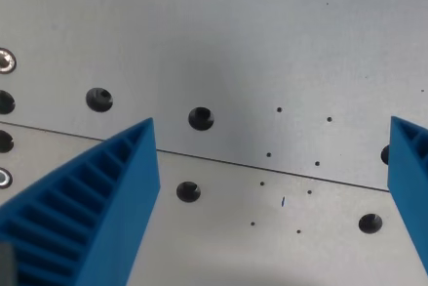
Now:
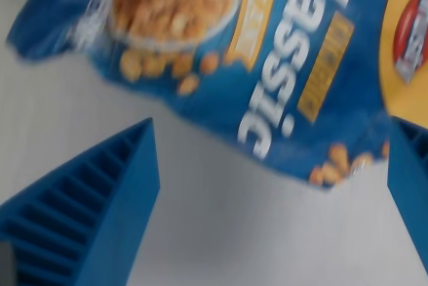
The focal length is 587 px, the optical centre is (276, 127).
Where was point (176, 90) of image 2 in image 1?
out of view
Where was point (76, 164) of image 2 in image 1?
on the gripper
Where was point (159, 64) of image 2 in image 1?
out of view
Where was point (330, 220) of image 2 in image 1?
[400, 7]
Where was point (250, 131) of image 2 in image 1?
out of view
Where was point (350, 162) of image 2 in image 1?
out of view
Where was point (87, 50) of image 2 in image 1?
out of view
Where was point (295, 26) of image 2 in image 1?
out of view
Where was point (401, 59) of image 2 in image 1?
out of view
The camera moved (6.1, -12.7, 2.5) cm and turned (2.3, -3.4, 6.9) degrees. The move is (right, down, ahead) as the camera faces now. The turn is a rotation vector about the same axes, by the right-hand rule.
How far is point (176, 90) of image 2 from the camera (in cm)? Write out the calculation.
In image 1: out of view, so can't triangulate
Depth ~ 31.1 cm
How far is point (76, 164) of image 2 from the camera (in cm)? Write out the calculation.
In image 1: it moves with the camera, so can't triangulate
Depth ~ 12.2 cm
